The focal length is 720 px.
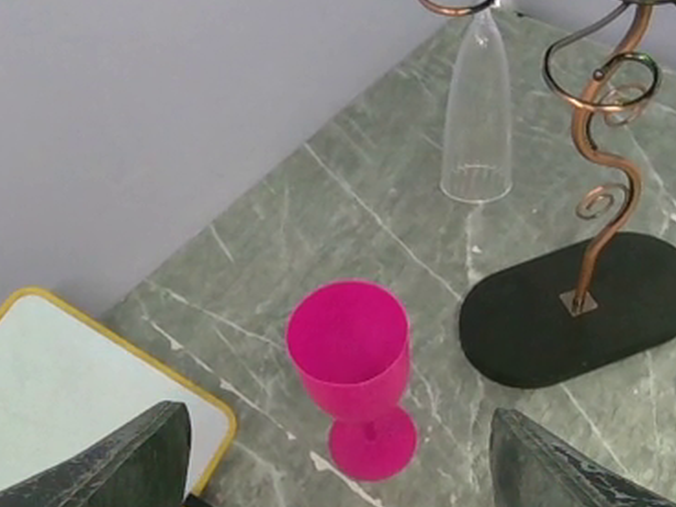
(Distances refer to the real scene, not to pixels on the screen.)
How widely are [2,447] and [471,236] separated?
461 mm

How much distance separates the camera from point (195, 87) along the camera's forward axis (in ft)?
2.29

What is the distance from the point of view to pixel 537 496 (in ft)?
0.37

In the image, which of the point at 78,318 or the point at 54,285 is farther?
the point at 54,285

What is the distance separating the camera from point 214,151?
2.467 feet

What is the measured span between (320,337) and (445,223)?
27.0 centimetres

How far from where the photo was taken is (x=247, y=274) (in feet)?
2.41

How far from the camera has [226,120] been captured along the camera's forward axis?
0.75 meters

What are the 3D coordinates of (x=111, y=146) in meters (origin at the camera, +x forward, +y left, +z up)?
(0.655, 0.202, 0.094)

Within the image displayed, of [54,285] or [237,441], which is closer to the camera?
[237,441]

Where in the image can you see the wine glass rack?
[608, 164]

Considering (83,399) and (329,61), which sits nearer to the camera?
(83,399)

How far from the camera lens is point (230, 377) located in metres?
0.66

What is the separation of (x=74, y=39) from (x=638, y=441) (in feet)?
1.81

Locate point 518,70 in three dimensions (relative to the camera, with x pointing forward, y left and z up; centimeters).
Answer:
(87.5, -21.4, 21.4)

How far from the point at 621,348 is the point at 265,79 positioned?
17.19 inches

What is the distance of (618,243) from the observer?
26.29 inches

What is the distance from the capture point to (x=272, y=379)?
0.65m

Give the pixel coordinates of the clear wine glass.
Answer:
(476, 112)
